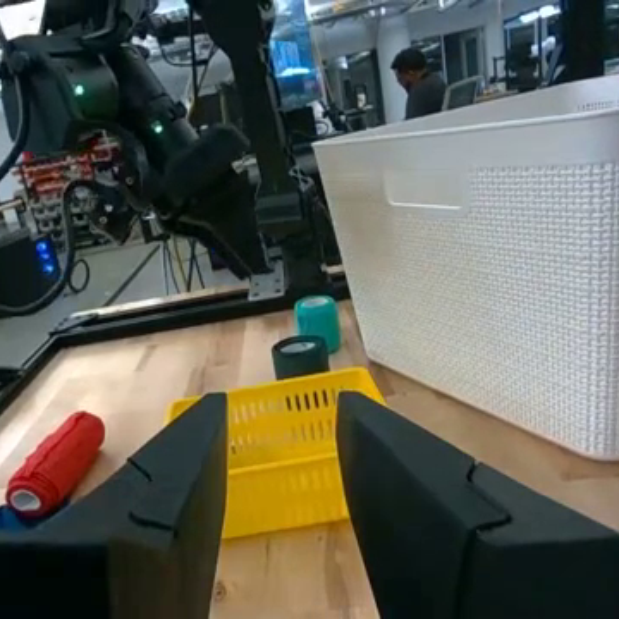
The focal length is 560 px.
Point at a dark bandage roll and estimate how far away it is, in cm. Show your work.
Pixel: (300, 353)
Edge pixels: (274, 360), (327, 351)
Apparent span = sqrt((327 - 274)^2 + (360 - 351)^2) = 54 px
Actual span: about 4.7 cm
Distance from the camera = focal length * actual span / apparent span = 560 * 4.7 / 54 = 48.7 cm
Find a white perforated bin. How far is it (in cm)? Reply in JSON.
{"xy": [556, 214], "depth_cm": 29.2}
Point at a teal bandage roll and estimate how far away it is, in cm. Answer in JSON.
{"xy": [315, 310], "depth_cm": 59.3}
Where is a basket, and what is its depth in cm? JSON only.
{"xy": [284, 496], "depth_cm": 33.6}
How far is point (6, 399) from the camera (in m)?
0.67
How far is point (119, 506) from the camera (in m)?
0.06
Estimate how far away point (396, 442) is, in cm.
8.2
